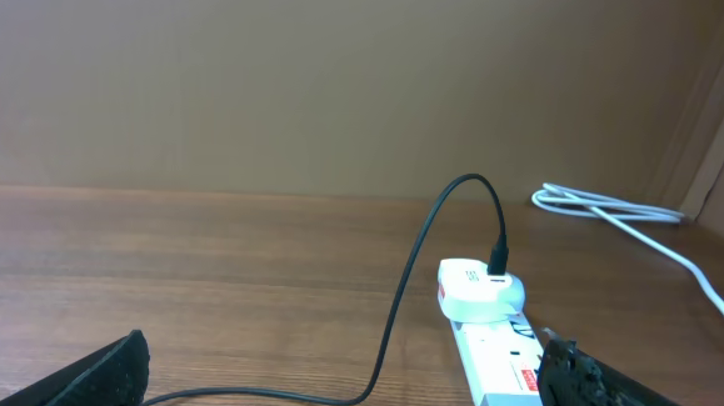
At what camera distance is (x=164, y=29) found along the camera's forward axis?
1.747 ft

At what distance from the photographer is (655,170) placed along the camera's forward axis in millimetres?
654

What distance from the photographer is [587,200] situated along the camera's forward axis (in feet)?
2.047

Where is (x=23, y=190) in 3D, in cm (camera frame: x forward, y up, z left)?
(59.1, 1.9, 51.7)

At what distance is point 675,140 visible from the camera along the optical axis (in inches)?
24.94

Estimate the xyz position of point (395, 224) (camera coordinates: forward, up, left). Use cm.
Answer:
(56.5, -3.0, -4.6)

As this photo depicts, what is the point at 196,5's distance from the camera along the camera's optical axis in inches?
20.56

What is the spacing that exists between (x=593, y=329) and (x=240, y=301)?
0.340 metres

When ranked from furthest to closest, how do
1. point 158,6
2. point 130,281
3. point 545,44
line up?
point 545,44, point 158,6, point 130,281

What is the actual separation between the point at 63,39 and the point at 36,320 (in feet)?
1.282

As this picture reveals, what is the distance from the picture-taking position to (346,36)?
54.9cm

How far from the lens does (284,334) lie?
1.170 ft

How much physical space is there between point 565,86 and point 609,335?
0.362 metres

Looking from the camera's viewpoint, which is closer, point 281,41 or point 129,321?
point 129,321

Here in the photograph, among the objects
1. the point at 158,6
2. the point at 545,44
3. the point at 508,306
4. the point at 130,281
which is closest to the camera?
the point at 508,306

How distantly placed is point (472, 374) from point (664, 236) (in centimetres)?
44.3

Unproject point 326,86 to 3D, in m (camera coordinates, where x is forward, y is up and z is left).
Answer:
(0.575, 0.164, 0.050)

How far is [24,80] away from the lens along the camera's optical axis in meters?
0.550

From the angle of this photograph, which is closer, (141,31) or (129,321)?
(129,321)

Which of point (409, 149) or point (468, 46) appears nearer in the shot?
point (468, 46)

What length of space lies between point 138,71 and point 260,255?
12.74 inches

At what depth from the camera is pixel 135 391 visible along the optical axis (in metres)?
0.087

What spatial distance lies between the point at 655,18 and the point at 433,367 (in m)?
0.556
